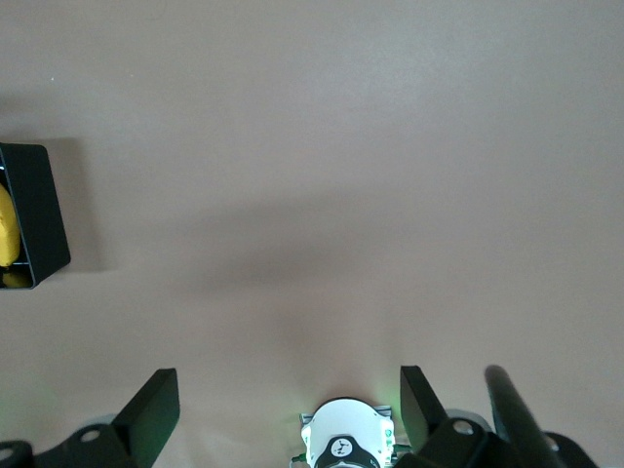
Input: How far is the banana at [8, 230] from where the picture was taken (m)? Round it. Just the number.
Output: 0.58
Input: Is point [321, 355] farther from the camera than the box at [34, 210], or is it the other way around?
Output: point [321, 355]
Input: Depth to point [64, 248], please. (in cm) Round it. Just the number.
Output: 68
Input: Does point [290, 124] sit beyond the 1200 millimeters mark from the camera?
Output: no
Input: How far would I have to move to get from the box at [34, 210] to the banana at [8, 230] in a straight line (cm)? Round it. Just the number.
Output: 5
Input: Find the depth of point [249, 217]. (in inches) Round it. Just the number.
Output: 26
